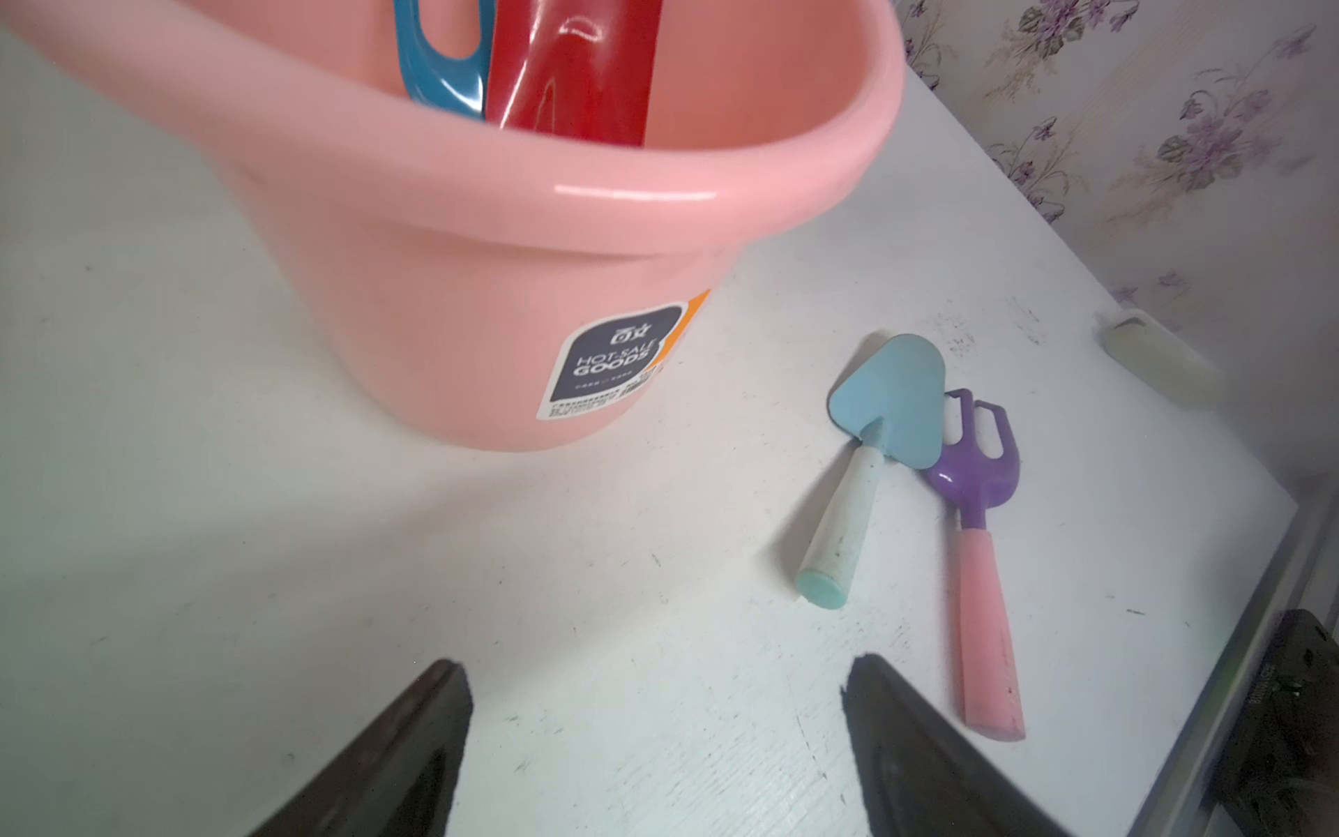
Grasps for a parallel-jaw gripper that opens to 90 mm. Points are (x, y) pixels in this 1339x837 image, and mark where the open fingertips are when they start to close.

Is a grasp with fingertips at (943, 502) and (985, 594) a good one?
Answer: No

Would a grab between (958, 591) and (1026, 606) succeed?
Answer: No

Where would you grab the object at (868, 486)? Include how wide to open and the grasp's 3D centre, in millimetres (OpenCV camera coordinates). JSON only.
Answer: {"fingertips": [[827, 450], [884, 483]], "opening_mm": 42, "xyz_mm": [122, 32, 293]}

